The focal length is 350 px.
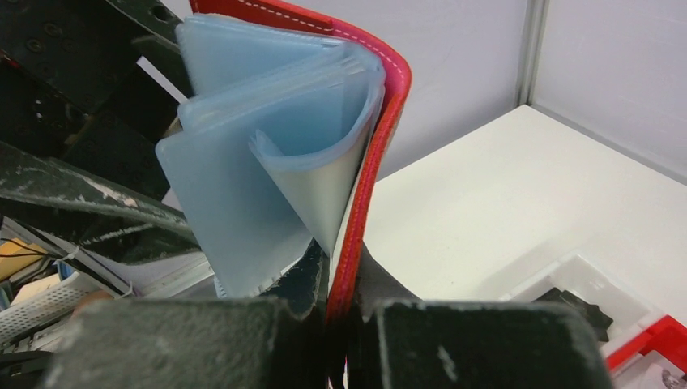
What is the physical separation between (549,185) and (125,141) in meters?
0.716

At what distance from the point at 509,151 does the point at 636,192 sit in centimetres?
23.1

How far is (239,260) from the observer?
0.115 meters

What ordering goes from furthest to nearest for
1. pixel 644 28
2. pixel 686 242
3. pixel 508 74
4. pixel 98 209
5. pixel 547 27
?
pixel 508 74
pixel 547 27
pixel 644 28
pixel 686 242
pixel 98 209

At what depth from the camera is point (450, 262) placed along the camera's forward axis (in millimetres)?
613

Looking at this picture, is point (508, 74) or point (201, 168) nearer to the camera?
point (201, 168)

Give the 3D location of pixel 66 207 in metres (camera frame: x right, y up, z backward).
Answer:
(-0.100, -0.004, -0.126)

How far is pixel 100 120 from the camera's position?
162 millimetres

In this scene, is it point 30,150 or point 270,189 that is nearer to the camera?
point 270,189

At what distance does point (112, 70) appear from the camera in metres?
0.164

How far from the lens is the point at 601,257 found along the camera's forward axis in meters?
0.555

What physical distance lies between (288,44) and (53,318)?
0.883m

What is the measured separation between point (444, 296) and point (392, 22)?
0.484 m

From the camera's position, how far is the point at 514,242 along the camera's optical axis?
0.609 m

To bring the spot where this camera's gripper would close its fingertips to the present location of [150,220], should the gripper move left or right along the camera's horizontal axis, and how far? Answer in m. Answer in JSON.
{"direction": "left", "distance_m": 0.070}

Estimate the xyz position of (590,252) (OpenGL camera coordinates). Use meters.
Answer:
(0.404, -0.092, -0.565)

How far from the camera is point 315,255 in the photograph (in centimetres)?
10.9

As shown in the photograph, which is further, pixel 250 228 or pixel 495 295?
pixel 495 295

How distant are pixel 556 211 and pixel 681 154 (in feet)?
0.768

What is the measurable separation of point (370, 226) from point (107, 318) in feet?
2.243

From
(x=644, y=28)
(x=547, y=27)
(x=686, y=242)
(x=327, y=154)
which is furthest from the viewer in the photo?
(x=547, y=27)

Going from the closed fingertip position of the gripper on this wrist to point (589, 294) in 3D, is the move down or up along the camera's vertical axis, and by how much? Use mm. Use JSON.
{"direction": "down", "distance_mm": 126}

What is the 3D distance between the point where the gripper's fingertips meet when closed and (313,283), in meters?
0.062

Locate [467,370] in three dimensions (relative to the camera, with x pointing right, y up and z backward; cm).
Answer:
(1.1, -1.5, -3.0)

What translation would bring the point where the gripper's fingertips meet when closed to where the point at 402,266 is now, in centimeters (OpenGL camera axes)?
(11.1, -11.1, -48.3)

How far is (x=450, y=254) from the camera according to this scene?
624 millimetres

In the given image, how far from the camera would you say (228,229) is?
0.344ft
